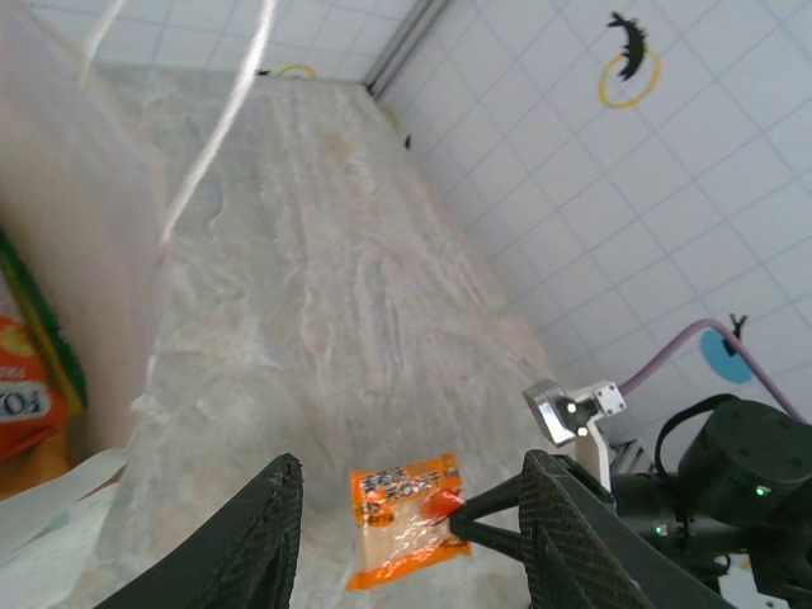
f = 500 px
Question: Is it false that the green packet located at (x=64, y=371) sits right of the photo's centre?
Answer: yes

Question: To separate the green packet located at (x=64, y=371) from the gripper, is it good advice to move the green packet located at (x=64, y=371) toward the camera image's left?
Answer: yes

